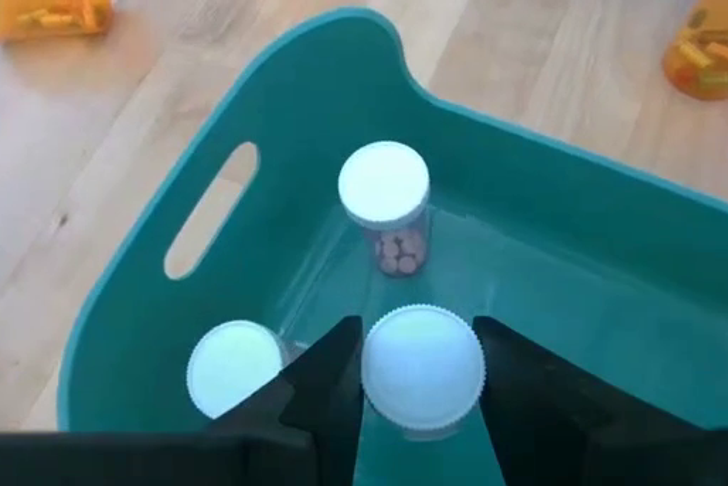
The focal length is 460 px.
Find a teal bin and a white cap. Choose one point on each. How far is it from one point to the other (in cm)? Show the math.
Teal bin: pixel (656, 282), depth ≈ 17.0 cm
White cap: pixel (383, 179), depth ≈ 13.1 cm
Gap in the image plane ≈ 10.7 cm
Depth gap = 17.0 - 13.1 = 3.9 cm
Distance = sqrt(gap in the image plane^2 + depth gap^2) = sqrt(10.7^2 + 3.9^2) = 11.4 cm
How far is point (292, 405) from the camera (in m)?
0.065
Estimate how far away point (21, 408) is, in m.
0.187
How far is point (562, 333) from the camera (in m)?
0.173
